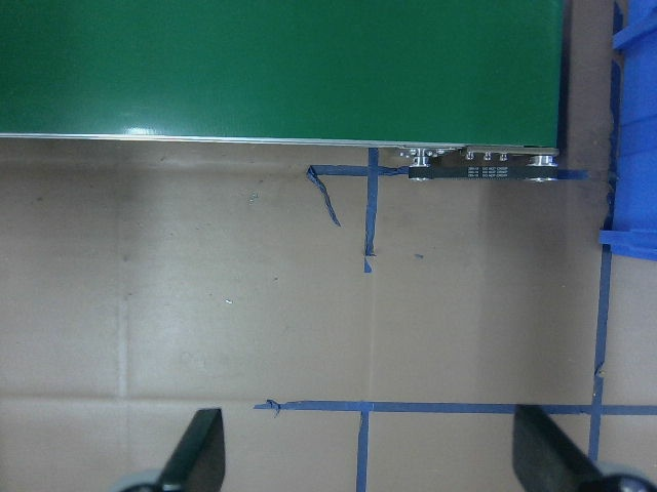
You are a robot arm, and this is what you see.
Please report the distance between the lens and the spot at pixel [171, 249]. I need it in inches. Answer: around 18.7 in
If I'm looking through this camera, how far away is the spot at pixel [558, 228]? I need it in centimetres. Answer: around 47.5 cm
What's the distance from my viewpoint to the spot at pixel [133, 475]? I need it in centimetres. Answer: around 49.0 cm
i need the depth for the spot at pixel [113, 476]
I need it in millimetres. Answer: around 490 mm
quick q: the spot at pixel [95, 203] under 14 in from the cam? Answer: no
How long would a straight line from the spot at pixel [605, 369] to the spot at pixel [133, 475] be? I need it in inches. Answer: around 19.6 in
